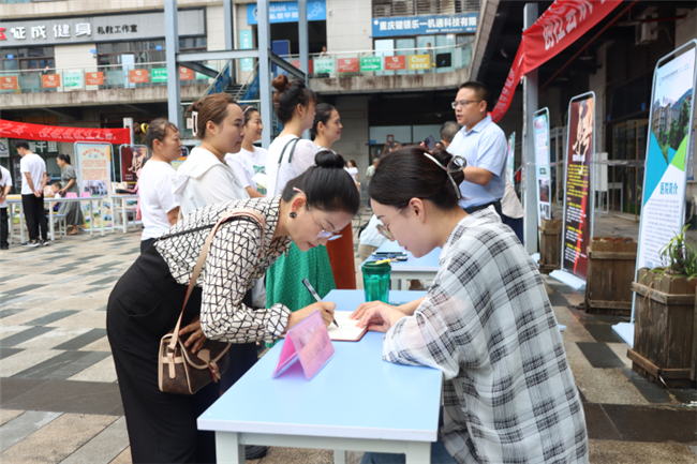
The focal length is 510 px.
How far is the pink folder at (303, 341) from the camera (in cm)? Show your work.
Edges: (325, 325), (273, 378)
Real span ≈ 17.5 cm
Span in pixels = √((325 - 273)² + (378 - 325)²) = 74 px
Distance from the camera = focal length · real span / span in pixels = 510 · 17.5 / 74 = 120.6 cm
